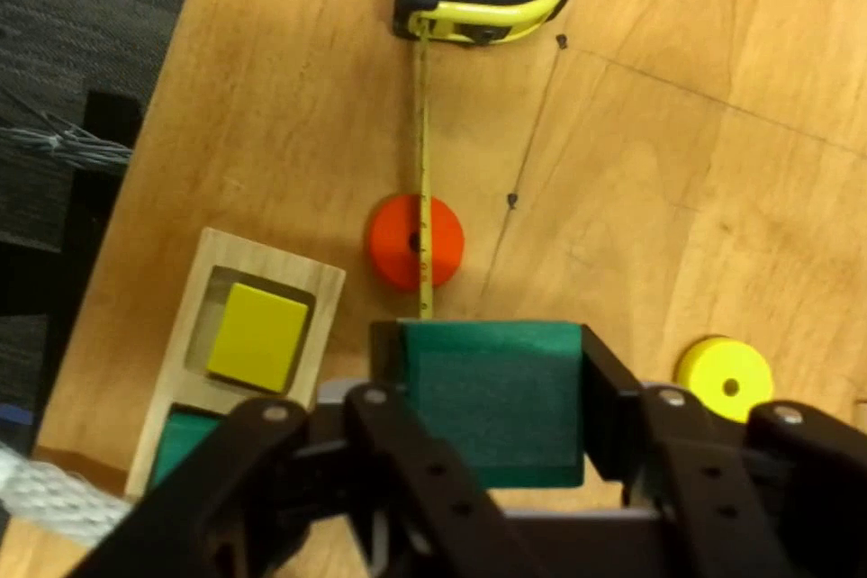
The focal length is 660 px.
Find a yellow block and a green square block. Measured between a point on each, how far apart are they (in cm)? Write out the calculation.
Yellow block: at (262, 324), depth ≈ 23.1 cm
Green square block: at (490, 371), depth ≈ 14.8 cm
Difference across the image ≈ 6.4 cm
Depth difference = 23.1 - 14.8 = 8.3 cm
Distance = sqrt(difference across the image^2 + depth difference^2) = sqrt(6.4^2 + 8.3^2) = 10.5 cm
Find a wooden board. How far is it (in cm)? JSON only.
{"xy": [690, 139], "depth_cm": 27.1}
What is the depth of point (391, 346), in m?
0.150
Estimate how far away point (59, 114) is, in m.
1.116
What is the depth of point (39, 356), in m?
1.103
